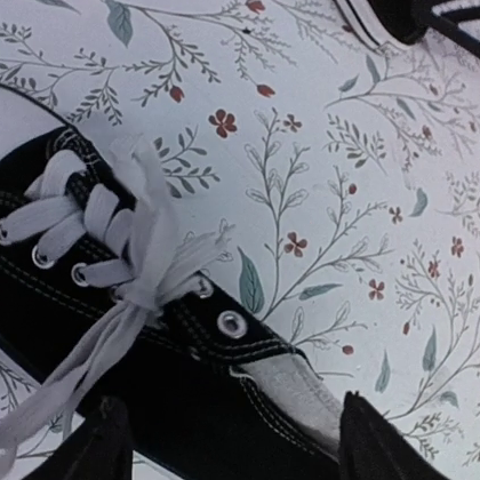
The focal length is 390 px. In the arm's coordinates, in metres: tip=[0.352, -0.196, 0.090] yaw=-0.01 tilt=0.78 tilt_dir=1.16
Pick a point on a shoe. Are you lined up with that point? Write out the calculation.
Shoe: pixel (375, 6)
Where the gripper would land if lowered vertically: (192, 389)
Error right in the image ≈ 0.146 m
Error up in the image ≈ 0.260 m
Image right, in the arm's axes = (cos(yaw), sin(yaw)) = (cos(-0.01), sin(-0.01)) = (1.000, -0.010)
Image up, in the arm's axes = (-sin(yaw), cos(yaw)) = (0.010, 1.000)
Move = error right * image right + error up * image up = 0.146 * (1.000, -0.010) + 0.260 * (0.010, 1.000) = (0.149, 0.259) m
New position = tip + move = (0.352, -0.196) + (0.149, 0.259) = (0.501, 0.063) m
Length of the move = sqrt(0.149^2 + 0.259^2) = 0.299 m
Lined up (within 0.02 m)? 0.299 >= 0.02, so no
